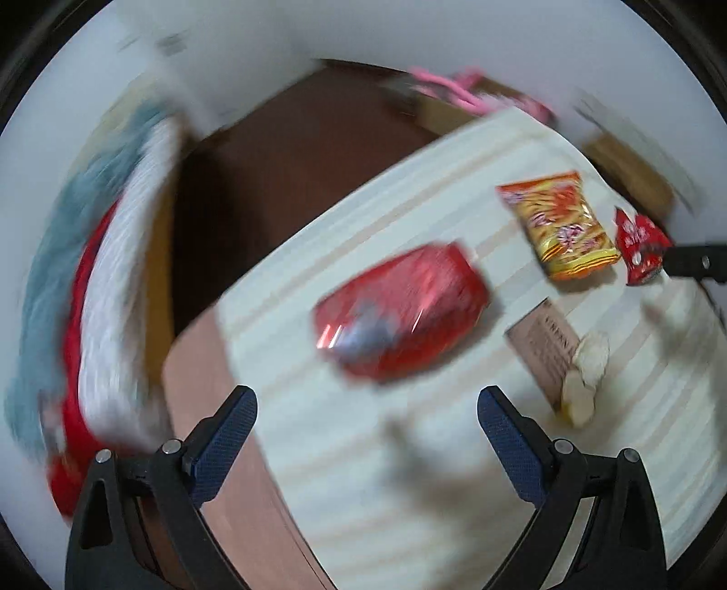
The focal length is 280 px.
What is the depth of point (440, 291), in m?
0.17
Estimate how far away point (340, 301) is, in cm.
18.3
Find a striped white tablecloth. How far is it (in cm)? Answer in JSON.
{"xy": [409, 454], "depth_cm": 18.7}
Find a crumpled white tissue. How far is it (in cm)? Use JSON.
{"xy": [586, 367], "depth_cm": 15.0}
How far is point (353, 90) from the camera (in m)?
1.25
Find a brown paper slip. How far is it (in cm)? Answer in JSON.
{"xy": [542, 348], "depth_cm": 17.9}
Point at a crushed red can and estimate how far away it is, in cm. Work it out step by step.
Position in the image: (402, 313)
Endpoints: (333, 360), (473, 268)
Size in pixels = sqrt((473 - 333)**2 + (360 - 268)**2) = 168 px
Actual size ~ 10.7 cm
Distance = focal length * actual size / size in pixels = 280 * 10.7 / 168 = 17.8 cm
